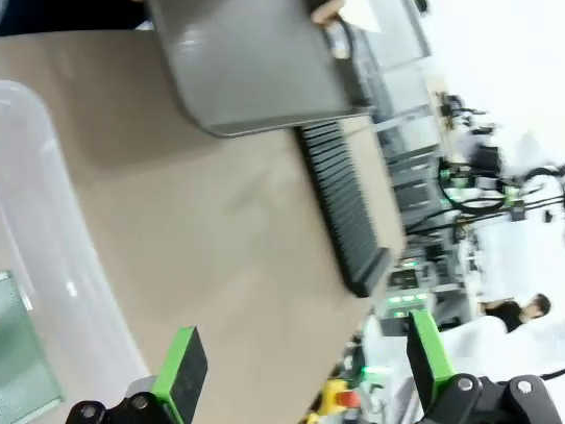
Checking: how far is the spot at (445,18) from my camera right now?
3.250 meters
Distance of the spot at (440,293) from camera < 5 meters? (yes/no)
yes
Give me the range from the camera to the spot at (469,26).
3.159 meters
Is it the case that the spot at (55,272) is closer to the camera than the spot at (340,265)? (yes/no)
yes
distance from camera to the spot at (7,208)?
0.259 meters
